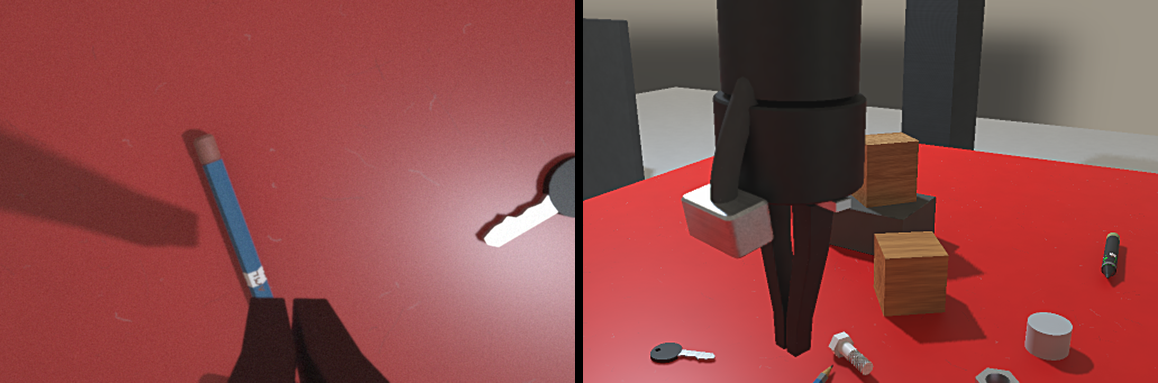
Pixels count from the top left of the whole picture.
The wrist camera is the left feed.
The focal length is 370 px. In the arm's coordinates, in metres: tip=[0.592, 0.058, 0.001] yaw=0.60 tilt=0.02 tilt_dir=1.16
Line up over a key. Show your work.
Key: pixel (552, 201)
Spot straight below the gripper: (274, 264)
Offset right in the image ≈ 0.099 m
Offset up in the image ≈ 0.027 m
Image right, in the arm's axes = (cos(yaw), sin(yaw)) = (cos(0.60), sin(0.60)) = (0.825, 0.565)
Image up, in the arm's axes = (-sin(yaw), cos(yaw)) = (-0.565, 0.825)
Move = offset right * image right + offset up * image up = 0.099 * (0.825, 0.565) + 0.027 * (-0.565, 0.825) = (0.066, 0.078) m
New position = tip + move = (0.592, 0.058) + (0.066, 0.078) = (0.658, 0.136) m
Distance to move = sqrt(0.066^2 + 0.078^2) = 0.102 m
Lined up before the move (within 0.02 m)? 0.102 >= 0.02, so no
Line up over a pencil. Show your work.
Pencil: pixel (233, 215)
Spot straight below the gripper: (274, 264)
Offset right in the image ≈ -0.016 m
Offset up in the image ≈ 0.019 m
Image right, in the arm's axes = (cos(yaw), sin(yaw)) = (cos(0.60), sin(0.60)) = (0.825, 0.565)
Image up, in the arm's axes = (-sin(yaw), cos(yaw)) = (-0.565, 0.825)
Move = offset right * image right + offset up * image up = -0.016 * (0.825, 0.565) + 0.019 * (-0.565, 0.825) = (-0.024, 0.007) m
New position = tip + move = (0.592, 0.058) + (-0.024, 0.007) = (0.568, 0.065) m
Distance to move = sqrt((-0.024)^2 + 0.007^2) = 0.025 m
Lined up before the move (within 0.02 m)? 0.025 >= 0.02, so no
